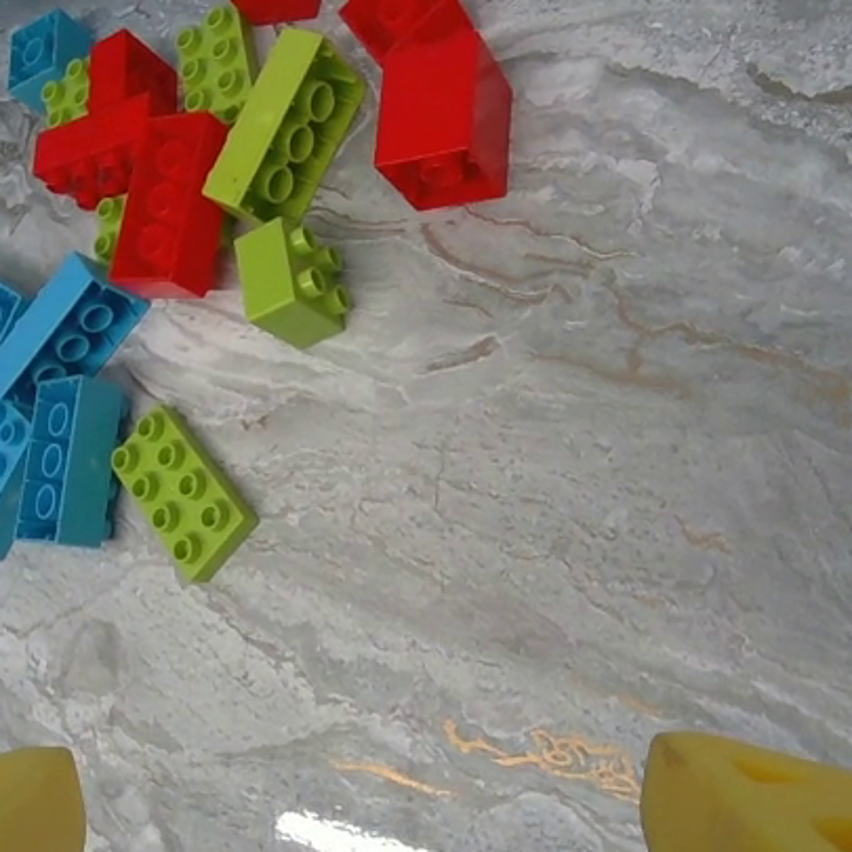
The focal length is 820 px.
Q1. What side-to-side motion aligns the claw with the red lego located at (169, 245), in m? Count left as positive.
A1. +0.065

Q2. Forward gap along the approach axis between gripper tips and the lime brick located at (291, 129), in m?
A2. 0.235

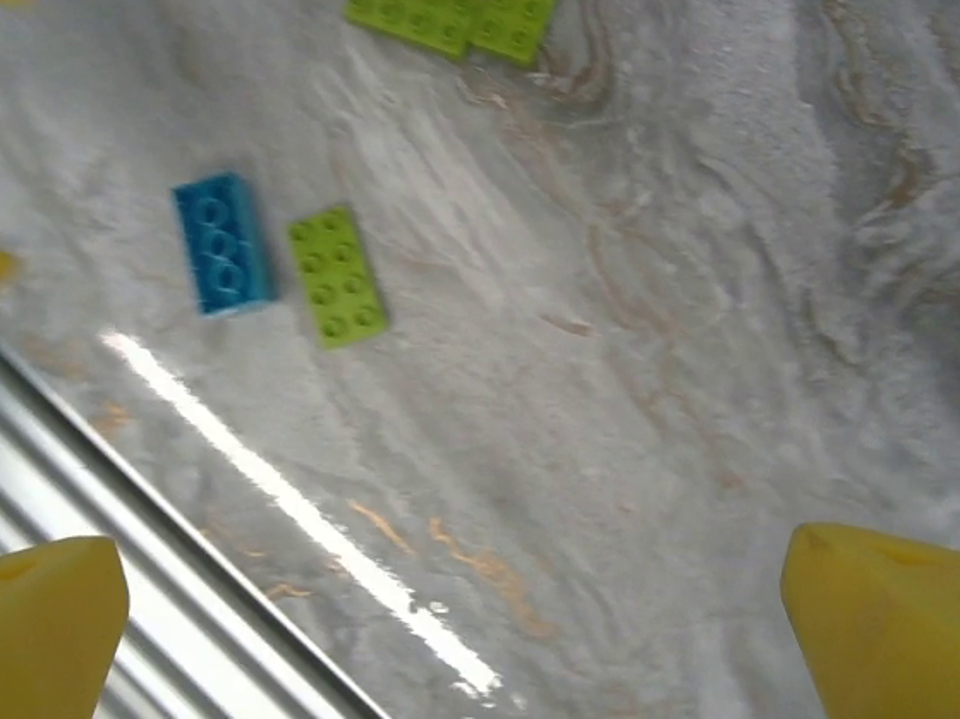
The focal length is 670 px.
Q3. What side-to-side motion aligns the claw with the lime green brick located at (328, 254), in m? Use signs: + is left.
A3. +0.057

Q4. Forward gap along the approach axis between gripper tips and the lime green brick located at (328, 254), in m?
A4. 0.234

